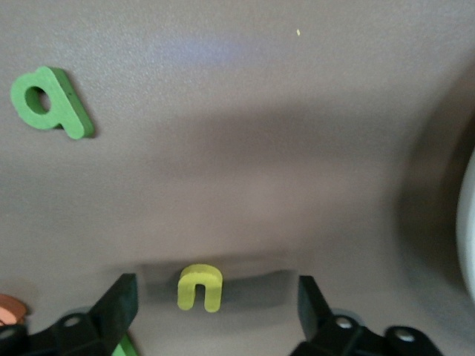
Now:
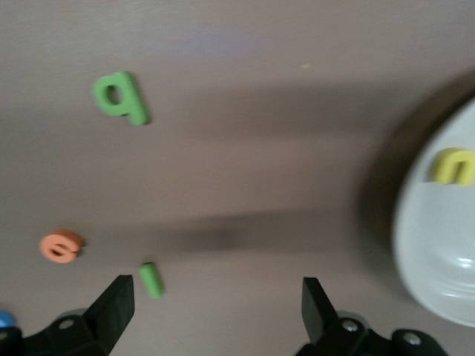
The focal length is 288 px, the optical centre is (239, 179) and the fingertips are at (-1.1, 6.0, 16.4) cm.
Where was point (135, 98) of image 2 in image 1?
[68, 101]
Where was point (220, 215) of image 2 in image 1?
[209, 256]
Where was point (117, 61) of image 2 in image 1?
[44, 53]
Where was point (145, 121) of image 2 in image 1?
[87, 133]
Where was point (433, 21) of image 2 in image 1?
out of view
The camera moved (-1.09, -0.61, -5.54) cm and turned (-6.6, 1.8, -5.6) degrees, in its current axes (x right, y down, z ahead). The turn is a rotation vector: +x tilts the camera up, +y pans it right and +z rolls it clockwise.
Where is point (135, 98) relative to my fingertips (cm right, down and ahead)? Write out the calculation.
Match in image 1: (68, 101)
Lens distortion: small
Without the rotation = (68, 101) rotated by (6.6, -1.8, 5.6) degrees = (58, 44)
Parallax in x = 58 − 135 = -77 px
Pixels from centre = 58 − 239 = -181 px
Depth = (focal length × move right − pixels from centre × move ahead) ÷ parallax = (288 × (-1.09) − (-181) × (-5.54)) ÷ (-77) = (-313.92 − 1002.74) ÷ (-77) = -1316.66 ÷ (-77) = 17.1 cm
Right of the camera = (x − centre x) × depth ÷ focal length = (135 − 239) × 17.1 ÷ 288 = -6.2 cm
Down from the camera = (y − centre y) × depth ÷ focal length = (98 − 179) × 17.1 ÷ 288 = -4.8 cm
From the fingertips = (right, down, depth) − fingertips = (-6.2, -4.8, 17.1) − (-1.1, 6.0, 16.4) = (-5.1, -10.8, 0.7) cm
Is that point where the fingertips would close? no
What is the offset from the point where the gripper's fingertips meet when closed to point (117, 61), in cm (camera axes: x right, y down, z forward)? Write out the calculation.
Match in image 1: (44, 53)
Lens distortion: small
Without the rotation = (44, 53) rotated by (6.6, -1.8, 5.6) degrees = (33, -13)
Parallax in x = 33 − 117 = -84 px
Pixels from centre = 33 − 239 = -206 px
Depth = (focal length × move right − pixels from centre × move ahead) ÷ parallax = (288 × (-1.09) − (-206) × (-5.54)) ÷ (-84) = (-313.92 − 1141.24) ÷ (-84) = -1455.16 ÷ (-84) = 17.3 cm
Right of the camera = (x − centre x) × depth ÷ focal length = (117 − 239) × 17.3 ÷ 288 = -7.3 cm
Down from the camera = (y − centre y) × depth ÷ focal length = (61 − 179) × 17.3 ÷ 288 = -7.1 cm
From the fingertips = (right, down, depth) − fingertips = (-7.3, -7.1, 17.3) − (-1.1, 6.0, 16.4) = (-6.2, -13.1, 0.9) cm
Is that point where the fingertips would close? no
